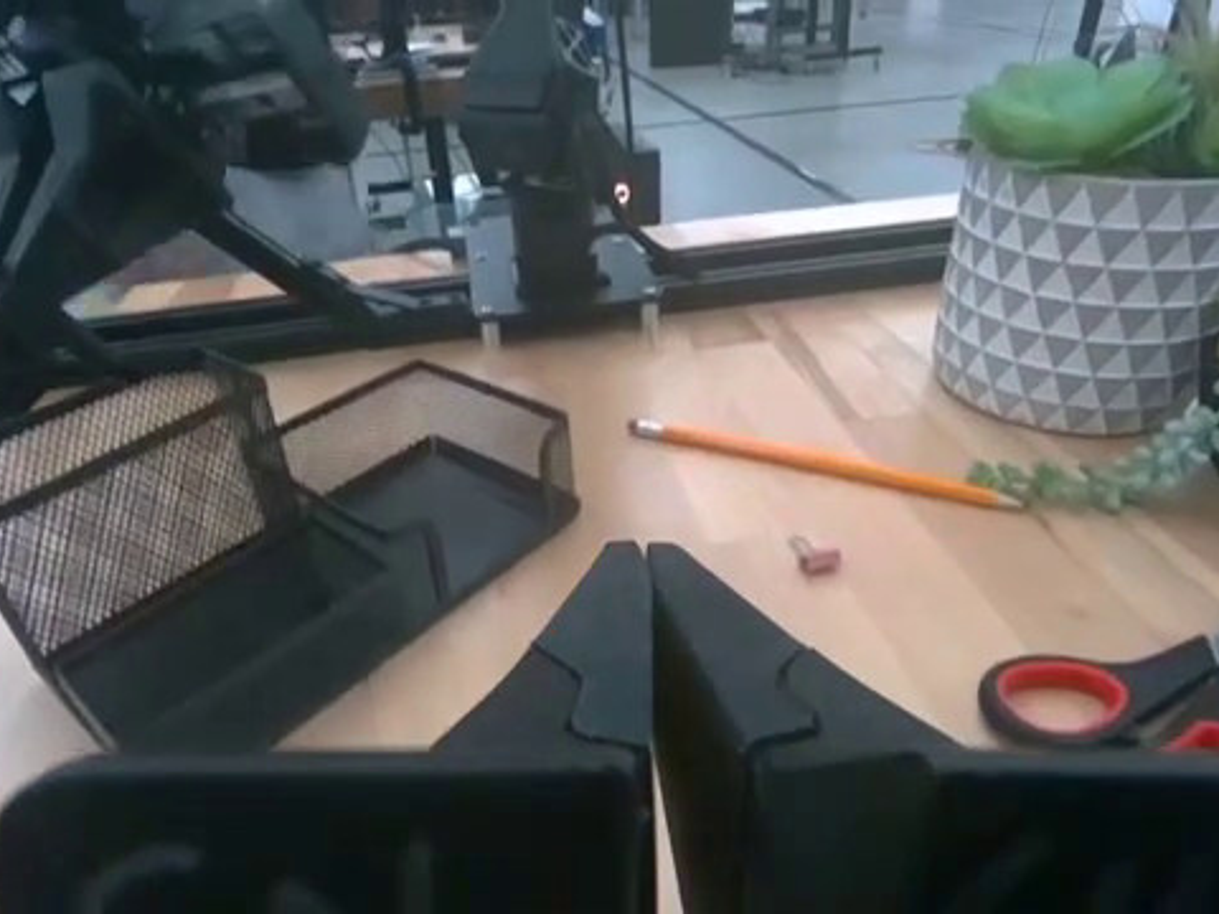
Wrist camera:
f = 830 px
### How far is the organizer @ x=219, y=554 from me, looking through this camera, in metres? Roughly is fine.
0.33 m

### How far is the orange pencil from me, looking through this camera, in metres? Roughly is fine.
0.41 m

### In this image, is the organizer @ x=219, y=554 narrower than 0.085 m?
No

